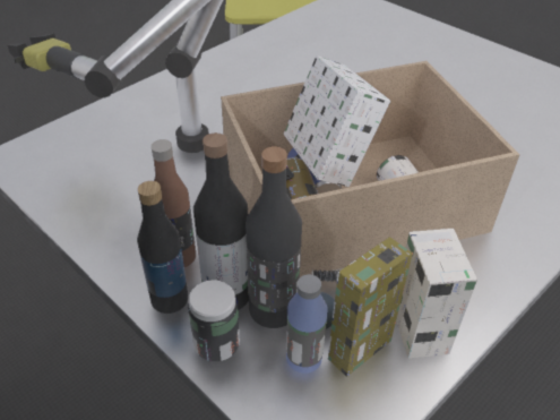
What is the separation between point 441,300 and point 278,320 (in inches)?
9.54

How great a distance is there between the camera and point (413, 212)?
3.127ft

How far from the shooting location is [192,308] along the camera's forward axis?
792 millimetres

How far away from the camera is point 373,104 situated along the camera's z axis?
921 mm

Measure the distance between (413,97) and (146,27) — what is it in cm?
52.8

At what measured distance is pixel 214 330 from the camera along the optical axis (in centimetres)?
80.0

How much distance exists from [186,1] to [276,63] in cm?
52.2

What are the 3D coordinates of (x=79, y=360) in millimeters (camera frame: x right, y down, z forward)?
(-548, 412, 1616)

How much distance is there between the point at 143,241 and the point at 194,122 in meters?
0.413

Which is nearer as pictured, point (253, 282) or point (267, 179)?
point (267, 179)

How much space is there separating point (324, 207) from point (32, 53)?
0.615 metres

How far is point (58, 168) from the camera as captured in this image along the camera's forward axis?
46.21 inches

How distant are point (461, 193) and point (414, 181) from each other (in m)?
0.100

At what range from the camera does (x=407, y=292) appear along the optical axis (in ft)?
2.774

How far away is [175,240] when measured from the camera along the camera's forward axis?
0.837 metres

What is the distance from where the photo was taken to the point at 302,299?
2.486 ft

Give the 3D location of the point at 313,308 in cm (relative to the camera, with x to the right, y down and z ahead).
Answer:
(4.3, 12.5, 76.1)

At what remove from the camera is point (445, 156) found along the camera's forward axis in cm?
114.0

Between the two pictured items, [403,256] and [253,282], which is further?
[253,282]

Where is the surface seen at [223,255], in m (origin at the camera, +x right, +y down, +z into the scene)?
(-0.079, 0.063, 0.833)
